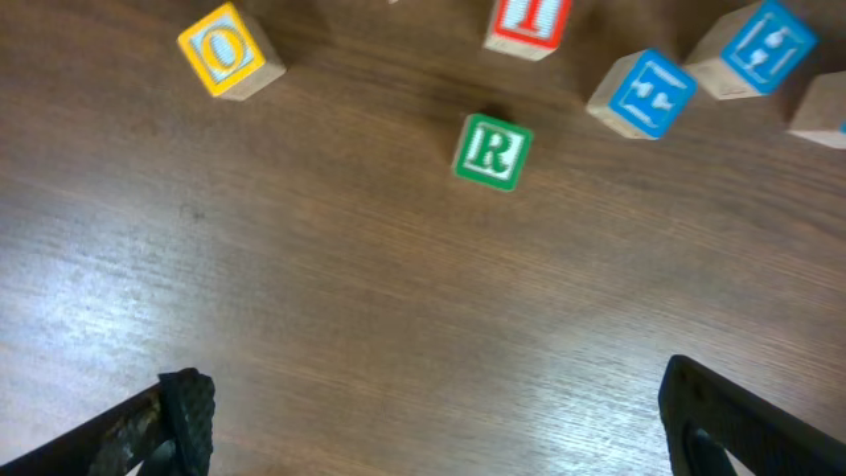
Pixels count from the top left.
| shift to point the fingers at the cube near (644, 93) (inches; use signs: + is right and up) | 4.0, 1.8 |
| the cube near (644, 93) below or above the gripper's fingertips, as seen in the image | above |
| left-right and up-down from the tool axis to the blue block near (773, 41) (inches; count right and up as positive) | 6.1, 2.7 |
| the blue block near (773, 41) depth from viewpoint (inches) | 7.4 |
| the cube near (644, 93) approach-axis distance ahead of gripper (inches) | 5.2 |
